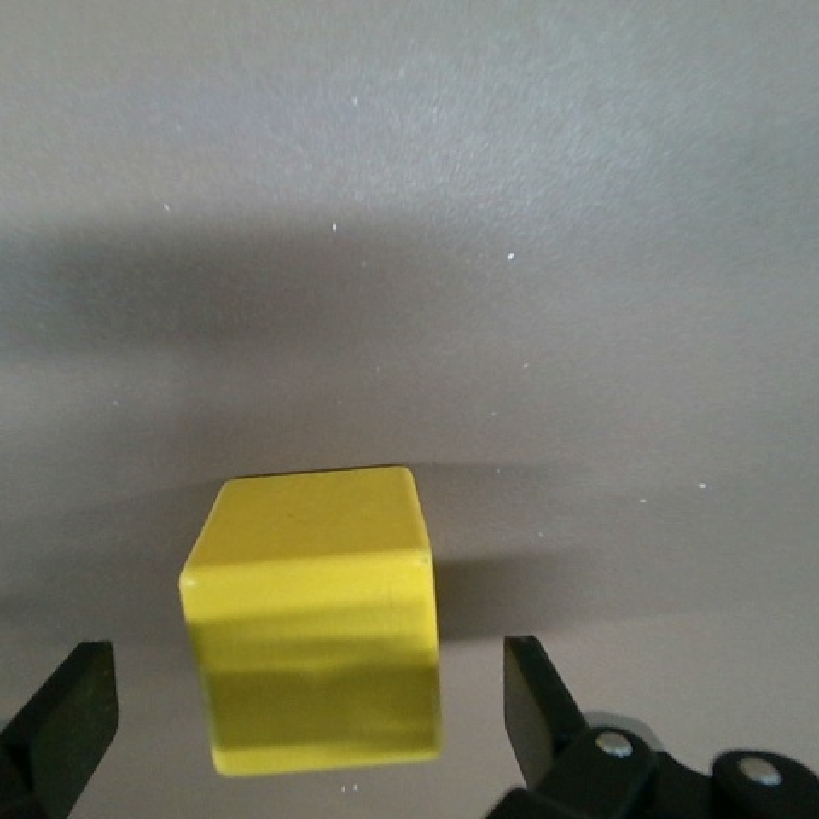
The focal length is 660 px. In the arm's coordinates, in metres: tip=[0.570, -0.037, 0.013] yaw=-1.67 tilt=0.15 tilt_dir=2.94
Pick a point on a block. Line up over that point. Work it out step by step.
Block: at (316, 630)
Spot straight below the gripper: (310, 652)
Gap right in the picture ≈ 0.004 m
Gap up in the picture ≈ 0.022 m
Picture right, in the arm's axes = (cos(yaw), sin(yaw)) = (cos(-1.67), sin(-1.67)) = (-0.099, -0.995)
Picture up, in the arm's axes = (-sin(yaw), cos(yaw)) = (0.995, -0.099)
Move = gap right × picture right + gap up × picture up = 0.004 × (-0.099, -0.995) + 0.022 × (0.995, -0.099) = (0.021, -0.006) m
New position = tip + move = (0.570, -0.037) + (0.021, -0.006) = (0.591, -0.043) m
Distance to move = √(0.021² + (-0.006)²) = 0.022 m
Lined up before the move (within 0.02 m)? 0.022 ≥ 0.02, so no
